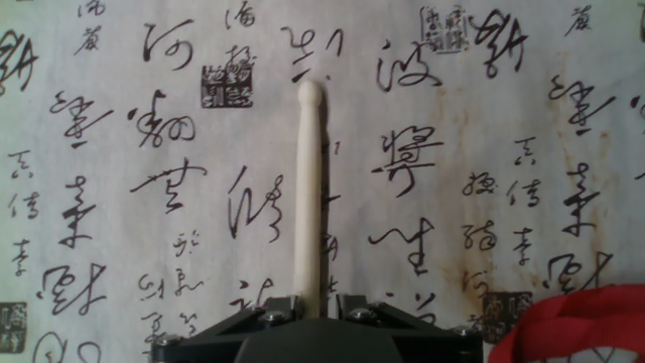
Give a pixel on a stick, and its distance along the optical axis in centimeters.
(309, 182), 26.8 centimetres
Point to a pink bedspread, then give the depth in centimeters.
not found
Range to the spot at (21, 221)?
about 27.7 centimetres
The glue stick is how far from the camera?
not visible
